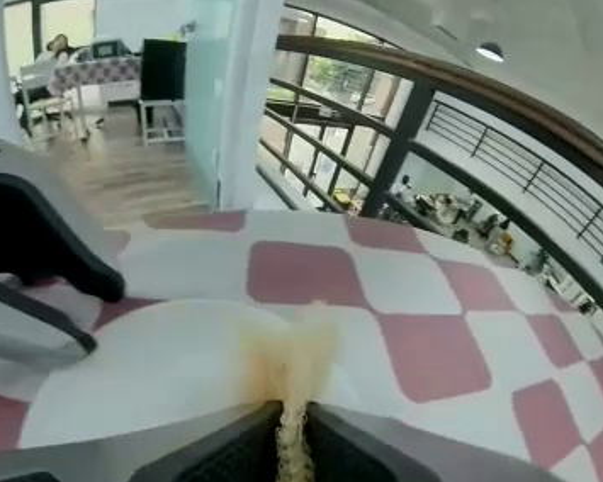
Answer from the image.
Q1. how far away is point [333, 257] from the camera in this shot
A1. 20.2cm

Q2. If I'm looking through this camera, how far away is point [316, 282]?
A2. 17.6cm

Q3. How much further away from here is point [216, 138] than the plate at [141, 360]? If it isn't there, say "absent".
A3. 106.0cm

